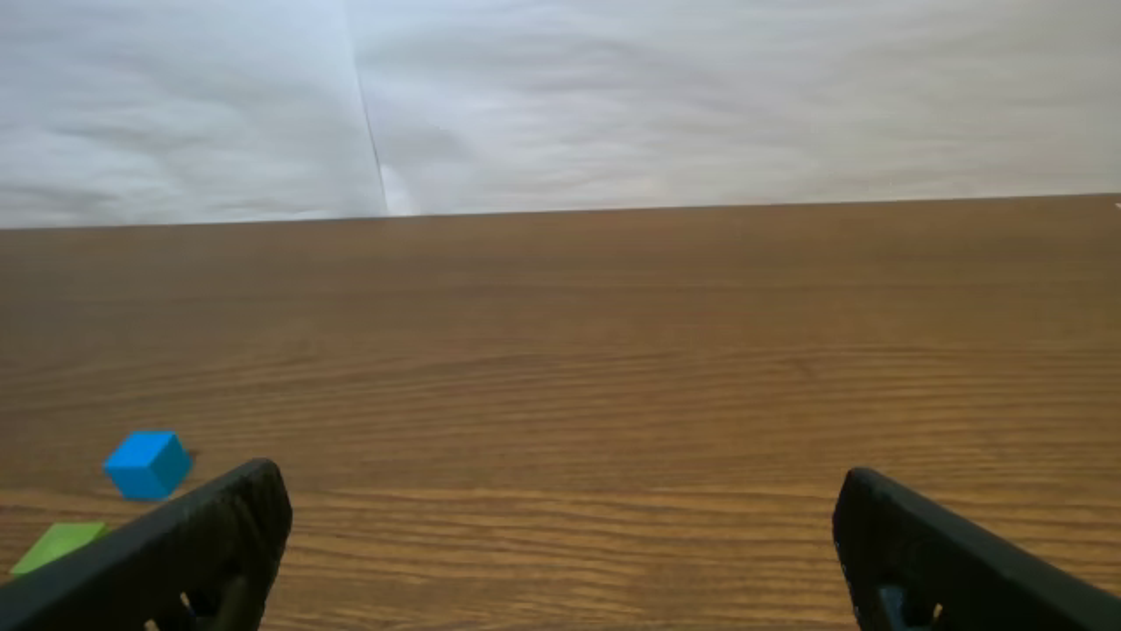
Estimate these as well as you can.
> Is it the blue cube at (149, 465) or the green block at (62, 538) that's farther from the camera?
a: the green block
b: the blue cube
b
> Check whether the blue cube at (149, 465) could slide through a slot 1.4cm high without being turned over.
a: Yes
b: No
b
